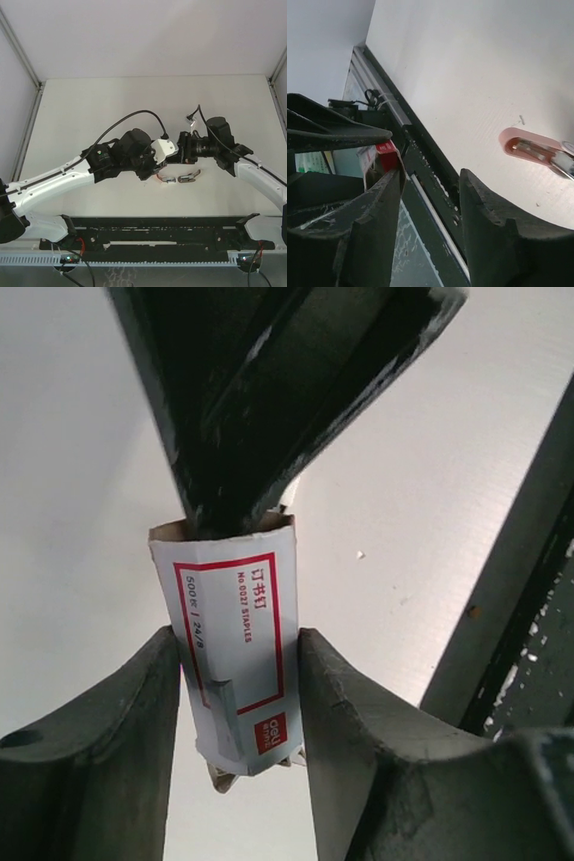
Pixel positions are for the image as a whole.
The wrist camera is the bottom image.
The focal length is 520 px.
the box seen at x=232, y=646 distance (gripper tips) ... 2.1 centimeters.
